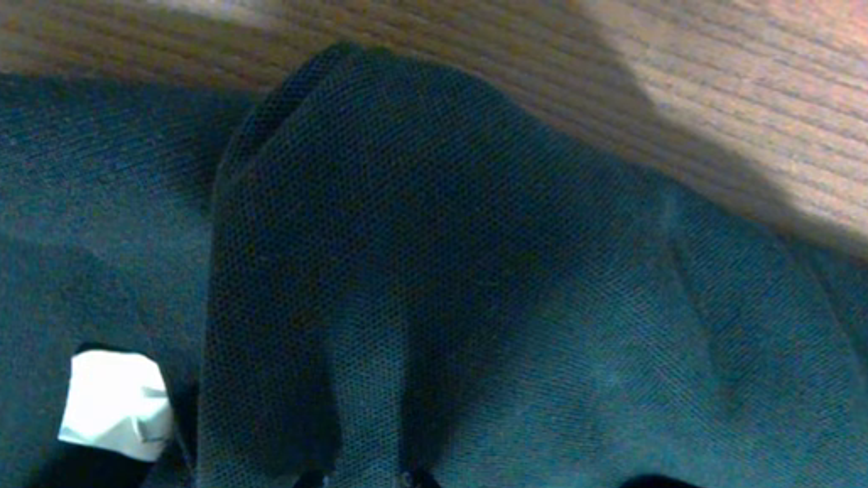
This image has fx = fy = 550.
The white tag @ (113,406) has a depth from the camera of 14.3 centimetres.
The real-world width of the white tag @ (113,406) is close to 2.7 centimetres.
